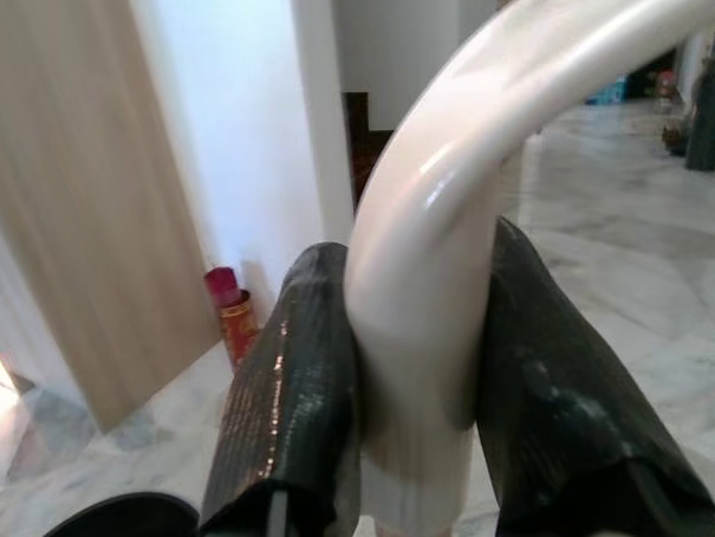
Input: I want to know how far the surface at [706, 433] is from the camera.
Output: 970 millimetres
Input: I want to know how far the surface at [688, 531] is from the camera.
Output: 86 millimetres
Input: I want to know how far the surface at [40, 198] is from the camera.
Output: 938 millimetres
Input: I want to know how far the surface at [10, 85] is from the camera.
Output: 870 millimetres
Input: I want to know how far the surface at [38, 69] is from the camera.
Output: 901 millimetres
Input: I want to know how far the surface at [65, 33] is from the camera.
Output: 928 millimetres
